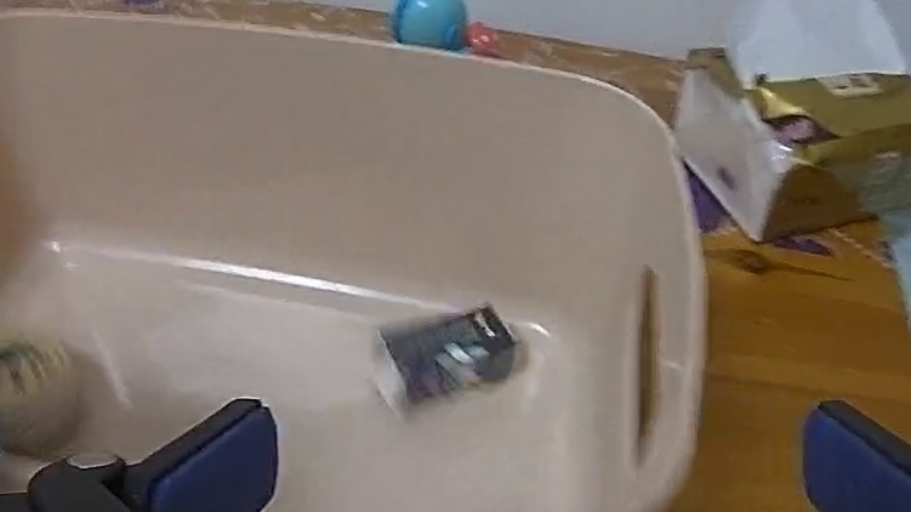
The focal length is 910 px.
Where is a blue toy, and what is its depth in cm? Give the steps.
Position in the image: (434, 12)
Edges: (392, 9), (467, 13)
Size in pixels = sqrt((467 - 392)**2 + (13 - 9)**2) = 75 px
Physical size ~ 4.3 cm
Distance = focal length * physical size / size in pixels = 910 * 4.3 / 75 = 52.2 cm
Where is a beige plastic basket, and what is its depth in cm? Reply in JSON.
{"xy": [271, 67], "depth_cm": 33.2}
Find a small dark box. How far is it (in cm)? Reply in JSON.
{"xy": [449, 354], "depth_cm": 34.0}
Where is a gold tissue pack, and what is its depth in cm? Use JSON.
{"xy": [829, 140], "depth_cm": 43.5}
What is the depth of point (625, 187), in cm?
32.4
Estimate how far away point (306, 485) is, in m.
0.303
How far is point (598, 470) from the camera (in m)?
0.306
